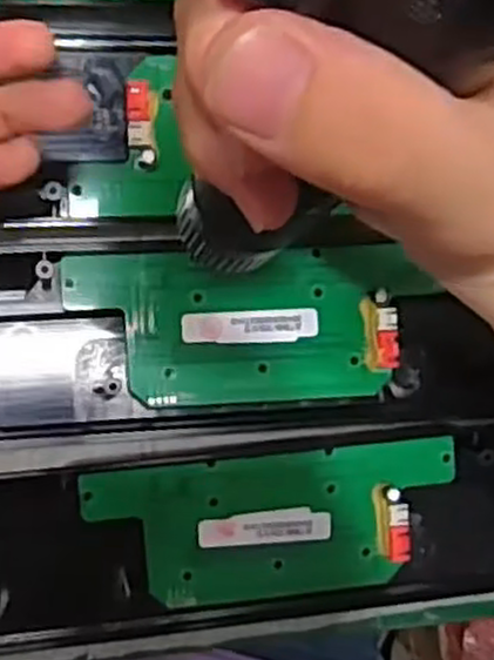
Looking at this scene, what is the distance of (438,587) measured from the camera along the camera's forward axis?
0.340 m

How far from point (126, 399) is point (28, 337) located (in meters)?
0.041

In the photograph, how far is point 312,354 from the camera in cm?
31.9

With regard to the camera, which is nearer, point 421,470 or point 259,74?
point 259,74

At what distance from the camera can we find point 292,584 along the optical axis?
31.6 centimetres

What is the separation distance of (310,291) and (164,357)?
5.8cm

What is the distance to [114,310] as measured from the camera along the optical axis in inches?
11.99

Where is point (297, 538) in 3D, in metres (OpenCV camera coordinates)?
(0.018, 0.077, 0.316)

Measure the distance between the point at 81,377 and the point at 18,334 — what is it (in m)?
0.027

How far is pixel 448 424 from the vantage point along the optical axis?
328mm

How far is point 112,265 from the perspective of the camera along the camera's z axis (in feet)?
0.993

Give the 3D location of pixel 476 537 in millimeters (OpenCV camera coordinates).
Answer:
(90, 82, 344)

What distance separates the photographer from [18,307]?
0.995 feet

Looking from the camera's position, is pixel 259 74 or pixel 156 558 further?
pixel 156 558

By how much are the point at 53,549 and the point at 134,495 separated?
0.038 metres

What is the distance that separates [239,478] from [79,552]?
6.5 cm

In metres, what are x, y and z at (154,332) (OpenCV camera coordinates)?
(-0.033, 0.002, 0.306)

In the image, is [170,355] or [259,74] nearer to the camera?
[259,74]

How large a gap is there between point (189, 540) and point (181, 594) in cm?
2.0

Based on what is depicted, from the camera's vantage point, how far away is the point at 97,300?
0.994 ft

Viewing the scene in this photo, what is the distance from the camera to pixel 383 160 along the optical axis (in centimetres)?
12.9
